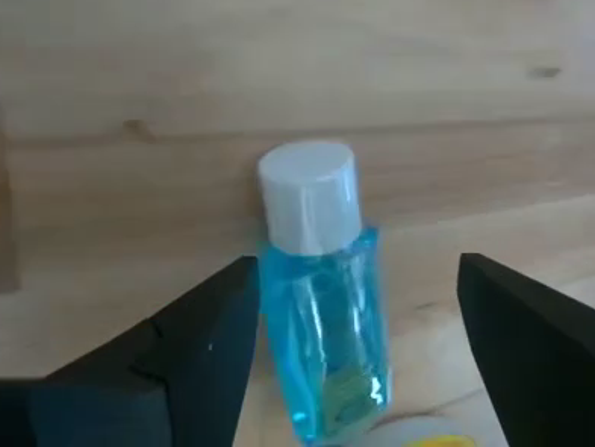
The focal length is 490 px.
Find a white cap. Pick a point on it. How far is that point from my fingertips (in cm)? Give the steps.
Where the fingertips would meet: at (365, 265), depth ≈ 11.0 cm
White cap: at (308, 168), depth ≈ 11.3 cm
Ahead = object depth − fingertip depth = 11.3 − 11.0 = 0.3 cm
Right of the fingertips ≈ -1.3 cm
Down from the fingertips ≈ -2.1 cm
Distance = √(ahead² + right² + down²) = √(0.3² + (-1.3)² + (-2.1)²) = 2.5 cm
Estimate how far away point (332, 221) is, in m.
0.114
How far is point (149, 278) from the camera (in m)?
0.119
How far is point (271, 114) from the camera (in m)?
0.120
